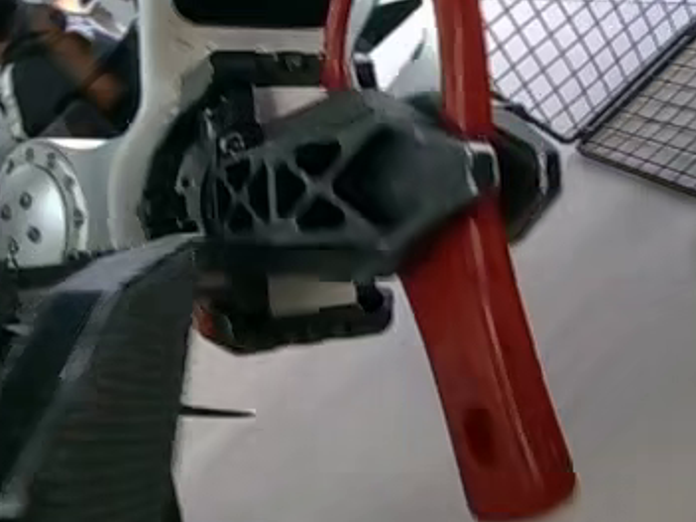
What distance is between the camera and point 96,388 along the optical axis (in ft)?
0.23

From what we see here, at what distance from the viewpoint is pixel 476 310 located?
0.331 ft

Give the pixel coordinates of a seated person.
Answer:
(14, 50)

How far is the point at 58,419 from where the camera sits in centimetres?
6.5

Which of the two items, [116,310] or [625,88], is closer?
[116,310]

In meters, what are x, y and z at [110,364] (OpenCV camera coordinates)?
(-0.022, 0.009, 0.074)

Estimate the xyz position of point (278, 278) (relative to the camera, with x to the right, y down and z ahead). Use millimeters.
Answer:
(-14, 3, 158)

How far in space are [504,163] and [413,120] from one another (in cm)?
1.4

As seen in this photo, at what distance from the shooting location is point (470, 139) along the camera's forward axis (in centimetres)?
10.0

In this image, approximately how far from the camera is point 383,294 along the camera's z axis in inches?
6.92

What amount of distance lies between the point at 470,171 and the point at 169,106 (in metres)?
0.11

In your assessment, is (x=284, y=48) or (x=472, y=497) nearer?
(x=472, y=497)

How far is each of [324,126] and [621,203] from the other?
25.8 centimetres

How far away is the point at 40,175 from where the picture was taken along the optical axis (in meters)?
0.26

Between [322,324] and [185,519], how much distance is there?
0.27 metres

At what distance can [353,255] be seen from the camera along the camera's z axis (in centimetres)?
11.5

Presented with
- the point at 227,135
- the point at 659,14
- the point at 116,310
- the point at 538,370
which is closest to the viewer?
the point at 116,310

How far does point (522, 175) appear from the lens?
10.2 cm
